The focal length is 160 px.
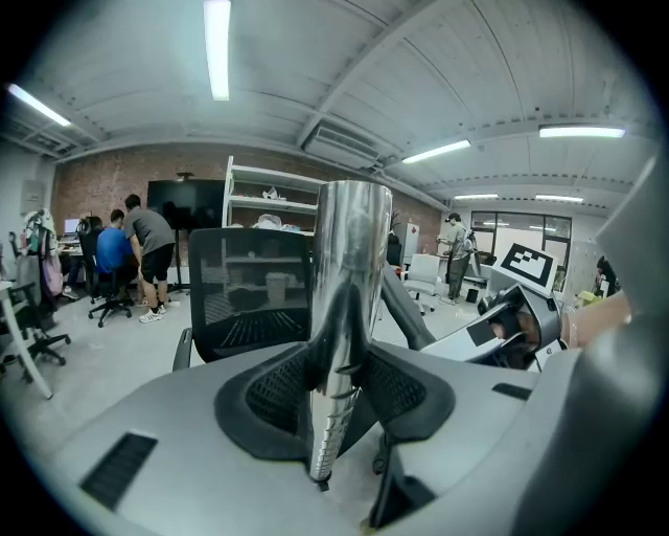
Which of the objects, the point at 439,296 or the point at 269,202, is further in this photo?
the point at 439,296

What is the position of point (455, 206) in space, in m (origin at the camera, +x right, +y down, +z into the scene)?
(4.725, -2.339, 5.086)

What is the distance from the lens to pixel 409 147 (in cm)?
258.7

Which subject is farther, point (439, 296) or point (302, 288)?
point (439, 296)

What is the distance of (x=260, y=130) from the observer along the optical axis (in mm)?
2250

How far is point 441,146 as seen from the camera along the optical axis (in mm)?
1848

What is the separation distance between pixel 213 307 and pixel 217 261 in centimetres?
16.7

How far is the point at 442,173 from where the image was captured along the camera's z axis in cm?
331.5

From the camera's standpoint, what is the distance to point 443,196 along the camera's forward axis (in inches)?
187.17

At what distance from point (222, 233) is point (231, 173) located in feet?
6.781

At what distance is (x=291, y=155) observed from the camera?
2.715m

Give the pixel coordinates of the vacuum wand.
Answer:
(352, 263)

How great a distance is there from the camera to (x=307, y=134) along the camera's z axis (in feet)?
7.676

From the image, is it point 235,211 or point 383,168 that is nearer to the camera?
point 235,211

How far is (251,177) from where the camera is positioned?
2.192 metres

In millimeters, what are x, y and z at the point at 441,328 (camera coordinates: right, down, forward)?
(1471, 840, 1847)

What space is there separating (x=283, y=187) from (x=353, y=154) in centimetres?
150.4

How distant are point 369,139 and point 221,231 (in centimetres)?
321.6
